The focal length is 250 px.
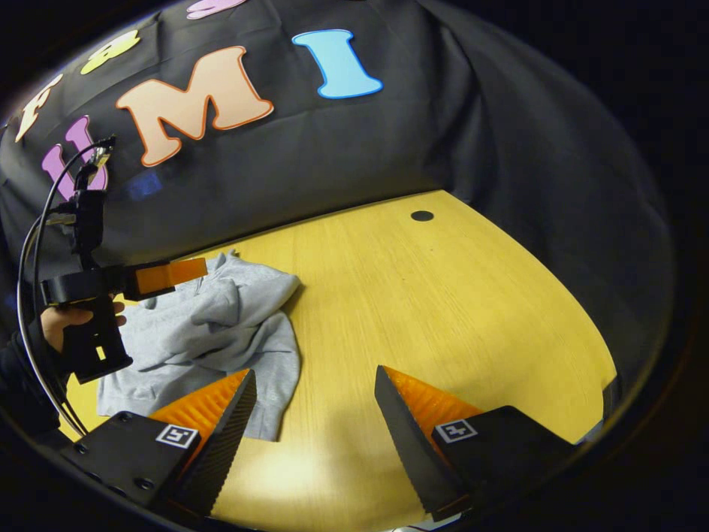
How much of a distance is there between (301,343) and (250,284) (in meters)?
0.183

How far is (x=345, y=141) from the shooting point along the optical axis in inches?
21.63

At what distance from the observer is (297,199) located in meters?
0.623

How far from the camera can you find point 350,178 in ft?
2.031

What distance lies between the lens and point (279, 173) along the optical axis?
1.841 feet

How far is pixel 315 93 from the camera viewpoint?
0.454 metres

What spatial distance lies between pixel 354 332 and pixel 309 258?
24.6cm

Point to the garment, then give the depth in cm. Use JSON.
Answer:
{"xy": [248, 323], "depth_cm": 31.3}

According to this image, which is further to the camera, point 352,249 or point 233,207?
point 233,207

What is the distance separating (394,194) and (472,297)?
1.498 ft

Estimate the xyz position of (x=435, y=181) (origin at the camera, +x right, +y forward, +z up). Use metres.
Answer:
(0.259, 0.681, 0.294)

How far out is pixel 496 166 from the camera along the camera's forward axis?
25.65 inches

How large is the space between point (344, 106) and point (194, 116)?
0.383 meters

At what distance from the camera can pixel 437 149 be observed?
61.0cm

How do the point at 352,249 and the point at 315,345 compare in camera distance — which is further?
the point at 352,249

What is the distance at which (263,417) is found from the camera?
0.214 meters

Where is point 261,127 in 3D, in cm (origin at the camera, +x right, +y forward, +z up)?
(-21.1, 47.5, 39.7)
